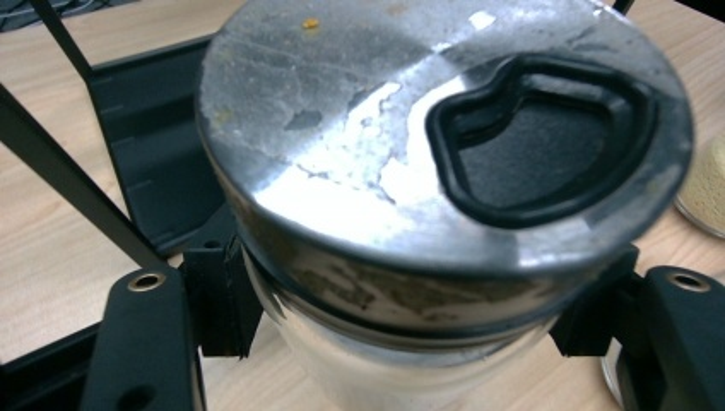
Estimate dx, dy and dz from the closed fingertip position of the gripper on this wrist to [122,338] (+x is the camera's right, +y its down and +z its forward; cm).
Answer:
(-4.9, 1.5, -5.3)

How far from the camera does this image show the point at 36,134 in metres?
0.122

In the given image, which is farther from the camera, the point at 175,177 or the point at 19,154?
the point at 175,177

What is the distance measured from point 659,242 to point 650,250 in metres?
0.010

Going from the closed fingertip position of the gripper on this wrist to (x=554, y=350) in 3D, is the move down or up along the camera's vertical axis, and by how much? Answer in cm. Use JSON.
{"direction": "down", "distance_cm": 6.6}

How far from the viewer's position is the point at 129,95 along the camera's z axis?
0.947 ft

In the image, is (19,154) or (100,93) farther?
(100,93)

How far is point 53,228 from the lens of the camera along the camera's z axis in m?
0.214

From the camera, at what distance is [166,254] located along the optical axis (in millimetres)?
210

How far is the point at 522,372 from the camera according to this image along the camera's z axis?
0.177 meters

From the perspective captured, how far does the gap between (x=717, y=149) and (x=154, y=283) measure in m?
0.367

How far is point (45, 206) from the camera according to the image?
22.3cm

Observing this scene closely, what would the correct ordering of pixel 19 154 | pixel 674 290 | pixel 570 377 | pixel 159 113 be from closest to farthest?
pixel 674 290, pixel 19 154, pixel 570 377, pixel 159 113

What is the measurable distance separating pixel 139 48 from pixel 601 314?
388mm

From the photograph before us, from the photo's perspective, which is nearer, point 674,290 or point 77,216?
point 674,290

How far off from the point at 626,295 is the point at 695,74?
0.378 m

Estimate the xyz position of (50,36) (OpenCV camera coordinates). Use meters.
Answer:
(-0.281, -0.152, 0.333)

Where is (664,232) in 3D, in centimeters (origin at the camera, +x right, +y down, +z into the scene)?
(18.9, 1.7, 22.8)

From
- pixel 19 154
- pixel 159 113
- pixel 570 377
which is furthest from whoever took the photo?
pixel 159 113

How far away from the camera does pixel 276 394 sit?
17.6 cm

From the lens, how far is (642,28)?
0.374m

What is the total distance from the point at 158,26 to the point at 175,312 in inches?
14.89

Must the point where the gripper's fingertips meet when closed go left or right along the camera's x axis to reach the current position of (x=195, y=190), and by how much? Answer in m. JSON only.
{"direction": "left", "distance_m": 0.115}

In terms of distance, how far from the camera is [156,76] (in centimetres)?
30.5

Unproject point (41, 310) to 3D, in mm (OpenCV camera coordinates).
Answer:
(-161, 54, 186)

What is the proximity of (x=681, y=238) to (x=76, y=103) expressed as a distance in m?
0.430

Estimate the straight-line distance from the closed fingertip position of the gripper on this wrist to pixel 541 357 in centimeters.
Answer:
12.4
